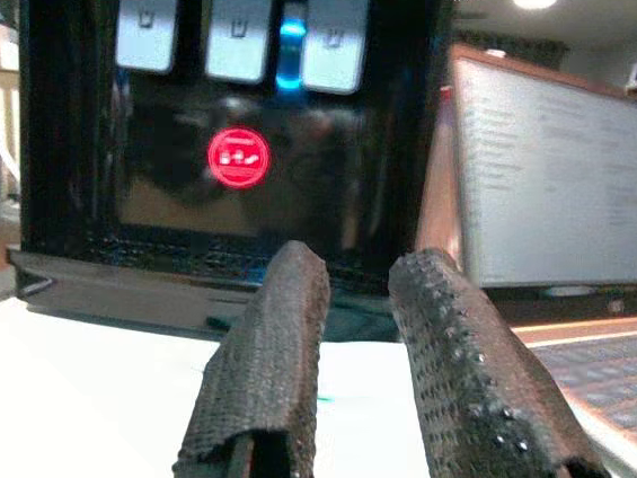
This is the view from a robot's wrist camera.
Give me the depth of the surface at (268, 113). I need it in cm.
32.3 cm
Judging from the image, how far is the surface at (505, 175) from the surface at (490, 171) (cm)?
1.5 cm
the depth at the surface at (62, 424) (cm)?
22.2 cm
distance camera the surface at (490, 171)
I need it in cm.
32.5 cm
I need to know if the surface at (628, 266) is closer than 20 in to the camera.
yes
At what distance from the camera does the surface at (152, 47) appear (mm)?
307 mm
